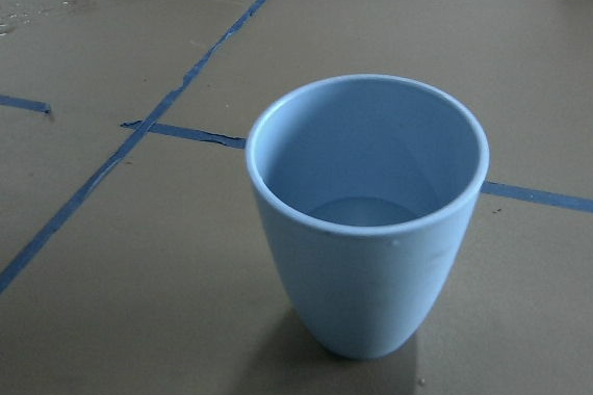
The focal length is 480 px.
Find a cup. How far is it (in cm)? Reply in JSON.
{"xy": [368, 164], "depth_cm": 20.8}
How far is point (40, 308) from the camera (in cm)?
23.8
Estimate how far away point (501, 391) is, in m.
0.201
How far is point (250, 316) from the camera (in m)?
0.230
